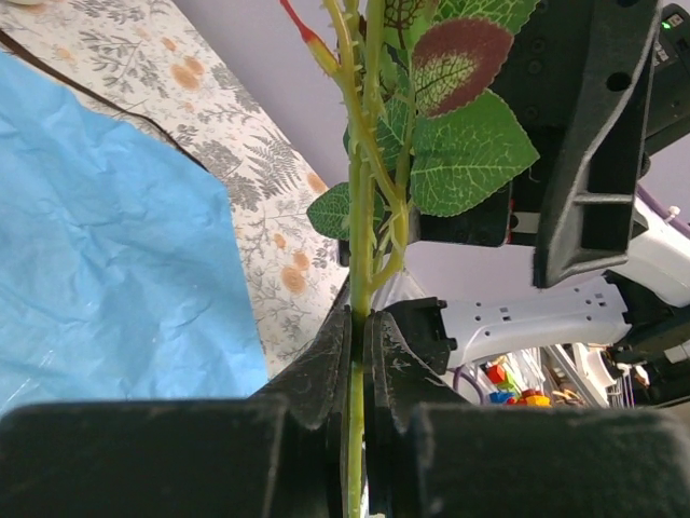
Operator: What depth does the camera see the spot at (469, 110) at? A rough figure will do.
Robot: 0.11 meters.
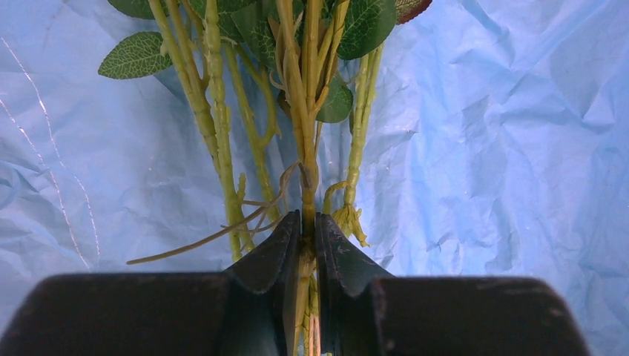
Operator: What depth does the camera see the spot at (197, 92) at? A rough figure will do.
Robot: 0.13 meters.
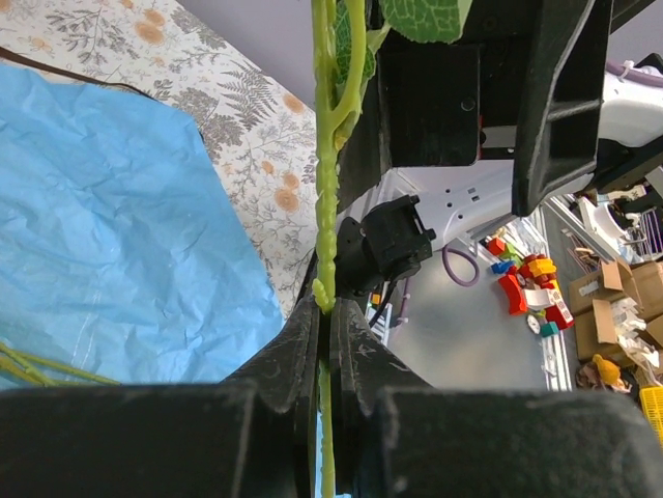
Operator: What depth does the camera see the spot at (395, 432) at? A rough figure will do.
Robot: 0.03 meters.
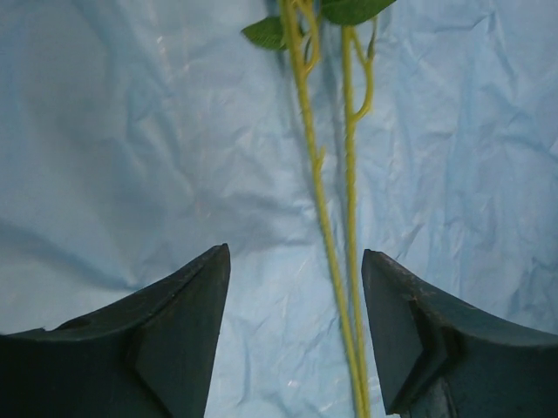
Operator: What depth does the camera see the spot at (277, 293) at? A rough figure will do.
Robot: 0.22 meters.
